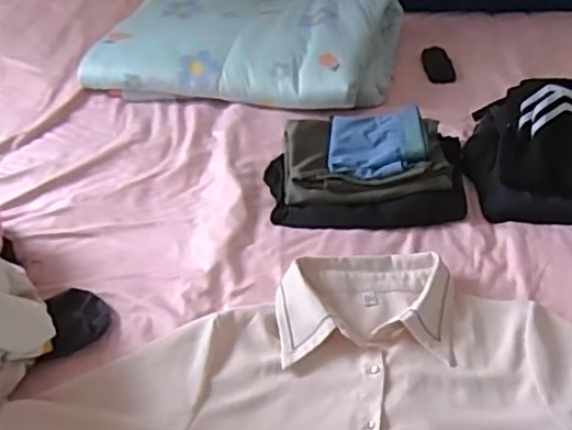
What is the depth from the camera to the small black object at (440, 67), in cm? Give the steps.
Edge pixels: (437, 46), (437, 84)
Physical span parallel to the image plane: about 7.5 cm
Apparent span = 84 - 46 = 38 px
Focal length: about 660 px
Distance from the camera = focal length * physical span / apparent span = 660 * 7.5 / 38 = 130.3 cm
